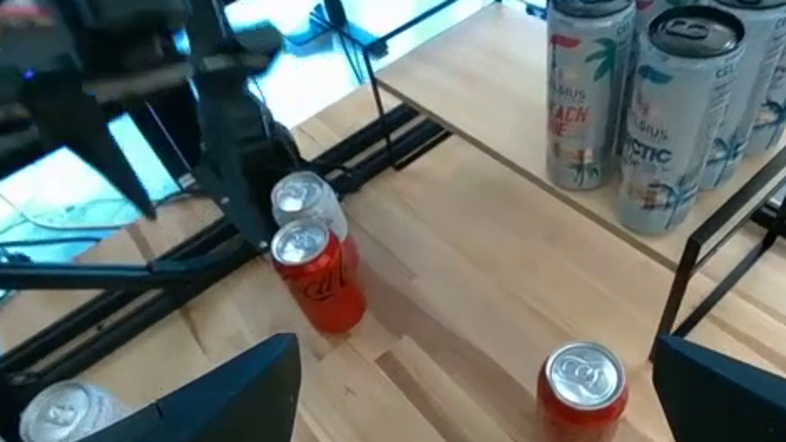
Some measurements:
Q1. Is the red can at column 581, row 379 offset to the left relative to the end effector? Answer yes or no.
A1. no

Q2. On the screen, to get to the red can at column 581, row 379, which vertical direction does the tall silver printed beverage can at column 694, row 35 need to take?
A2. down

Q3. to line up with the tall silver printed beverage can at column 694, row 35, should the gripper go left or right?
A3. right

